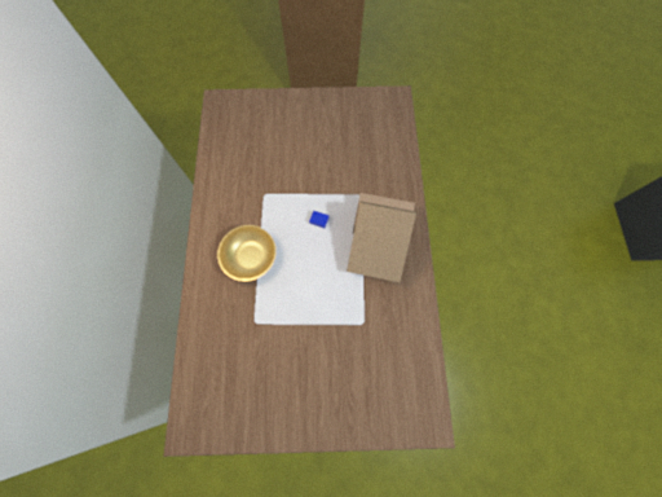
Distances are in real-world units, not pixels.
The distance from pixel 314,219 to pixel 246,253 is 16.5 centimetres.
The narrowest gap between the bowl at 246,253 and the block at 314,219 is 8.8 centimetres.
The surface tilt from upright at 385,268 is 57 deg.
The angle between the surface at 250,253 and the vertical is 90 deg.
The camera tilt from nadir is 18 deg.
